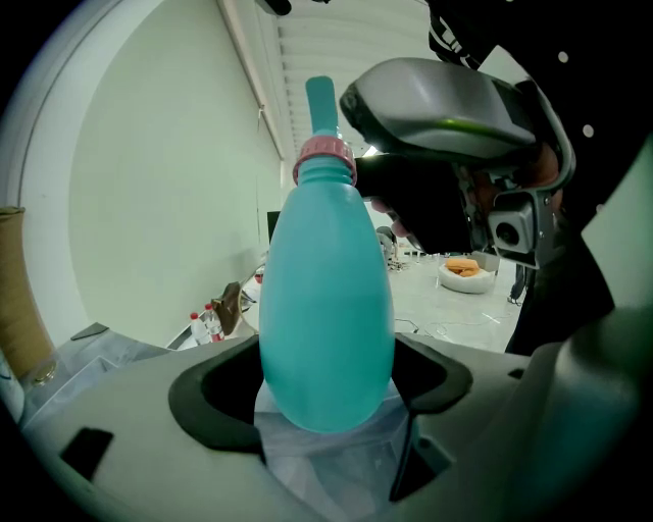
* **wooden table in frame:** No
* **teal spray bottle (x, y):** (328, 305)
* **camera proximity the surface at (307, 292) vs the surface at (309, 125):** surface at (307, 292)
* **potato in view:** No
